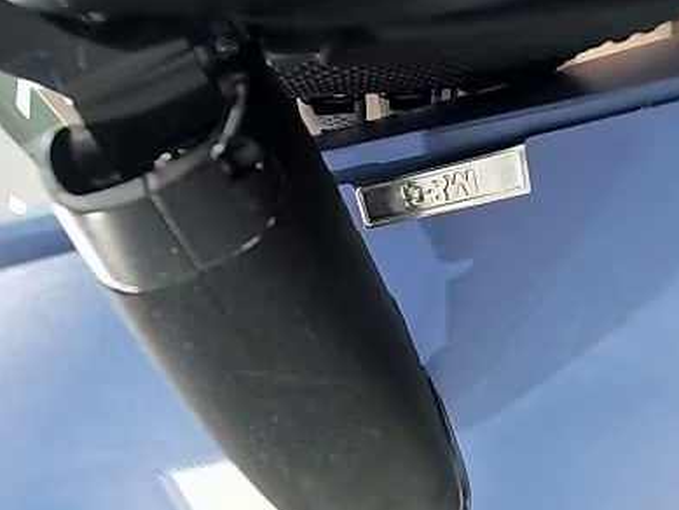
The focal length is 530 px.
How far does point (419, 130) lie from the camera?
10.1 cm

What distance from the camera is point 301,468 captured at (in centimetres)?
7.8

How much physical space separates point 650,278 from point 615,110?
0.04m

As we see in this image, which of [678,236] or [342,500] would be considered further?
[678,236]

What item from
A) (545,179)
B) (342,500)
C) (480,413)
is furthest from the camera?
(480,413)

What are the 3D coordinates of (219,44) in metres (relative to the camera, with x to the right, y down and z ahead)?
(-0.013, -0.023, 0.056)

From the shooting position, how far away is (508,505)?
5.77 inches

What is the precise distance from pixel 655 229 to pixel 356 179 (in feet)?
0.21

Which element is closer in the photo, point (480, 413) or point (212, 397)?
point (212, 397)

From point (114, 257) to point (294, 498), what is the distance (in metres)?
0.04

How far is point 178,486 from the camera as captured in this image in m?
0.14

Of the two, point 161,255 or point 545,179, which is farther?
point 545,179

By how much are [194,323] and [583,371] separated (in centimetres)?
10.1

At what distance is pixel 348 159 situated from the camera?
3.95 inches

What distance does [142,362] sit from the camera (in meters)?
0.12

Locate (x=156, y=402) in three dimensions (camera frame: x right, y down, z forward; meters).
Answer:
(-0.042, 0.034, 0.125)

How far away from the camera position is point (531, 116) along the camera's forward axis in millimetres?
99

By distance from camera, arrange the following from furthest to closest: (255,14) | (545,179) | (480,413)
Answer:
(480,413)
(545,179)
(255,14)

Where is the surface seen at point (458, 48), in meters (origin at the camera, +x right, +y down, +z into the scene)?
(0.014, -0.025, 0.061)

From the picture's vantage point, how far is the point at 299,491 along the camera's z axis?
0.08 m

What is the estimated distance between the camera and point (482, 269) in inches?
4.43

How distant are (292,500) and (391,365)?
0.03 m

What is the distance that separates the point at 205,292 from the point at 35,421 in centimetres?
9.2
